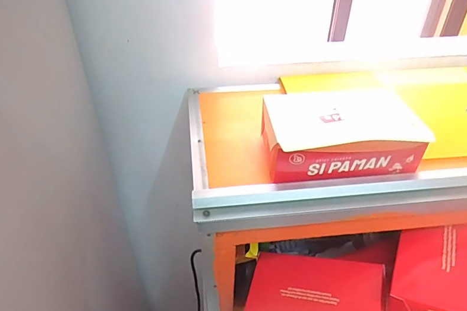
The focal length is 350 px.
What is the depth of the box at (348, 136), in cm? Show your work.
Opposite edges: (263, 142), (432, 131)
Actual span ≈ 21.2 cm
Apparent span = √((432 − 263)² + (142 − 131)²) = 169 px
Distance from the camera = focal length × actual span ÷ apparent span = 350 × 21.2 ÷ 169 = 43.9 cm
